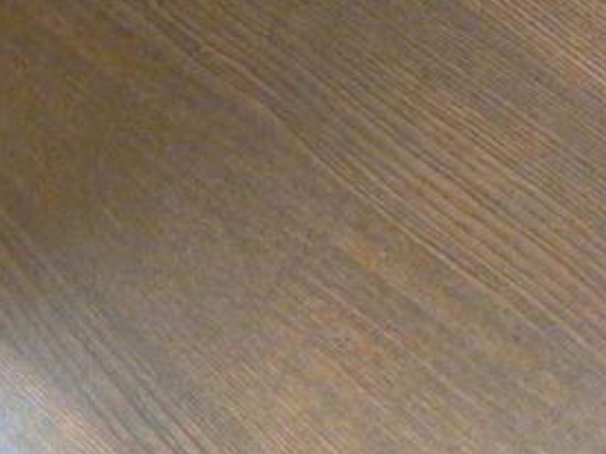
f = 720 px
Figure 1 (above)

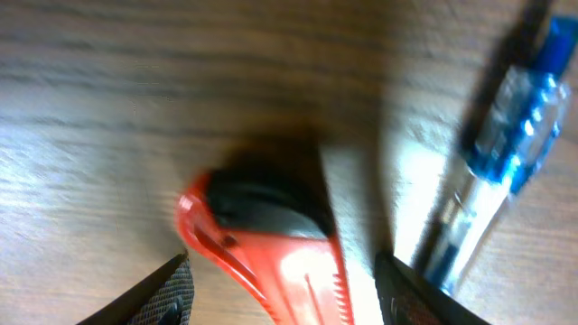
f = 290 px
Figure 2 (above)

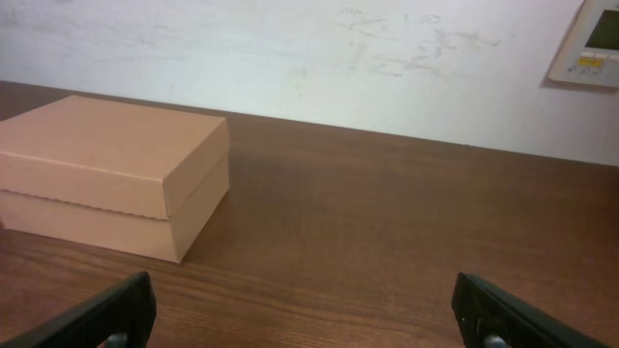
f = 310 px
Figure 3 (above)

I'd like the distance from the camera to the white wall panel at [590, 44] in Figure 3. Around 48.3 cm.
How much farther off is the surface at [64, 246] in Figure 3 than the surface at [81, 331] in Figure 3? Around 24.5 cm.
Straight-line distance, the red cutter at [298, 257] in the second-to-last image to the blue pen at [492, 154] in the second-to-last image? Around 5.3 cm.
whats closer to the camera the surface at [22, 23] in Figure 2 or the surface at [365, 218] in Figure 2 The surface at [22, 23] in Figure 2.
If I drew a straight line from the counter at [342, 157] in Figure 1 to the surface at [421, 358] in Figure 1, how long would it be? Around 10.5 cm.
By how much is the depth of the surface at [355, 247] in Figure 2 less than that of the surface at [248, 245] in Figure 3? 24.1 cm.
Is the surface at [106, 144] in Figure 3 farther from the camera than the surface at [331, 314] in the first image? No.
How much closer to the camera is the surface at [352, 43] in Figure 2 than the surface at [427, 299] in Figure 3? 23.4 cm.
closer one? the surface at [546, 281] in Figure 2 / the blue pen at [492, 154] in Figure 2 The blue pen at [492, 154] in Figure 2.
